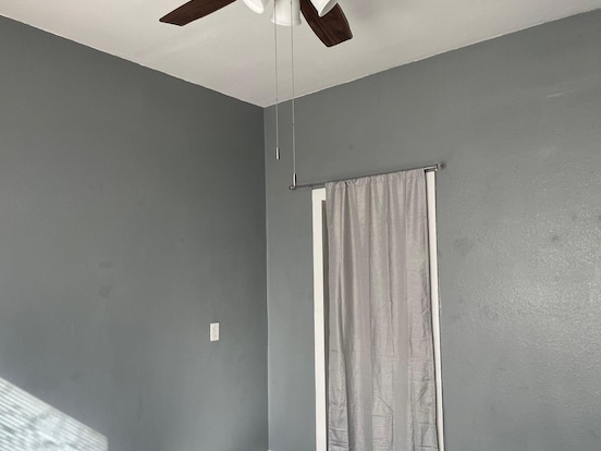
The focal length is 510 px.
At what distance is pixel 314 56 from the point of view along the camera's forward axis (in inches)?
121

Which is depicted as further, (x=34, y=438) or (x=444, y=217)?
(x=444, y=217)

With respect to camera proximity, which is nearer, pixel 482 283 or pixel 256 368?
pixel 482 283

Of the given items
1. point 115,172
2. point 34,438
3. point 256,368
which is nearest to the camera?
point 34,438

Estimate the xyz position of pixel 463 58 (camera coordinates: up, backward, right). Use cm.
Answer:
(97, -300, 95)

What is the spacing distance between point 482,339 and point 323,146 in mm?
1654

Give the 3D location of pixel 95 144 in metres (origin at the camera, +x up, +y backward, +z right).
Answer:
(0.45, -2.86, -1.14)

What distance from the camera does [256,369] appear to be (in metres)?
3.67

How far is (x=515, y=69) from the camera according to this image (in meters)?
2.81

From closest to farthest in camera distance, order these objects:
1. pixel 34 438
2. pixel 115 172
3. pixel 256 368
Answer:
1. pixel 34 438
2. pixel 115 172
3. pixel 256 368

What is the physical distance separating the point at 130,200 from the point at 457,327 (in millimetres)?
2033

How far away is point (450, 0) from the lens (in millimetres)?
2472

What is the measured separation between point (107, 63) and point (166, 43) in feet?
1.28

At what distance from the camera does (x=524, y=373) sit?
2.67 metres

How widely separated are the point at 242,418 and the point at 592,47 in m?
3.07

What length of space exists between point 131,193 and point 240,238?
2.94ft

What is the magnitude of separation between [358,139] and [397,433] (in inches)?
73.2

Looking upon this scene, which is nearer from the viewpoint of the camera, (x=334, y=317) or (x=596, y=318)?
(x=596, y=318)

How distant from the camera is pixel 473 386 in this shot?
282 centimetres

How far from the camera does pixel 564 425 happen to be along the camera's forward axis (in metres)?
2.53

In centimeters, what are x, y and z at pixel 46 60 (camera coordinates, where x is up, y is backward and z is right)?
(86, -269, -132)

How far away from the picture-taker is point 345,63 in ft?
10.5

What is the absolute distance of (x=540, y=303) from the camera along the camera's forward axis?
264 cm
